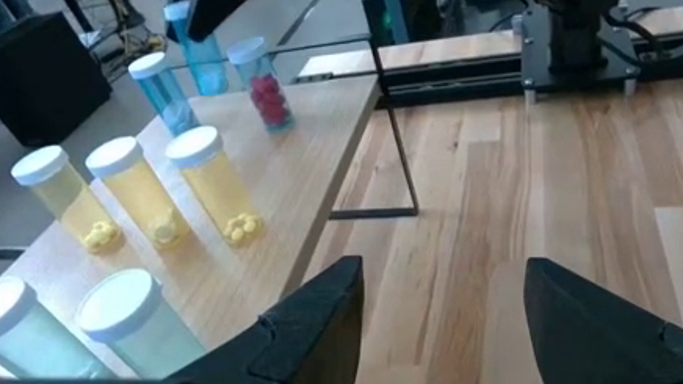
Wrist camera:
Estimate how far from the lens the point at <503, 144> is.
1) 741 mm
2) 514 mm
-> 2
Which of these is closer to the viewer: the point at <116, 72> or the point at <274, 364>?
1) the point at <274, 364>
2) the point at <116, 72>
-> 1
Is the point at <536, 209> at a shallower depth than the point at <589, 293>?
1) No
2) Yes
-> 1
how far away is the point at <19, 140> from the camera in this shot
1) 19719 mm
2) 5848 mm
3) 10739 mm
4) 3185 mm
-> 4
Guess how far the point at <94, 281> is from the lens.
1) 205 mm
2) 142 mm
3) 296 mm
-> 3
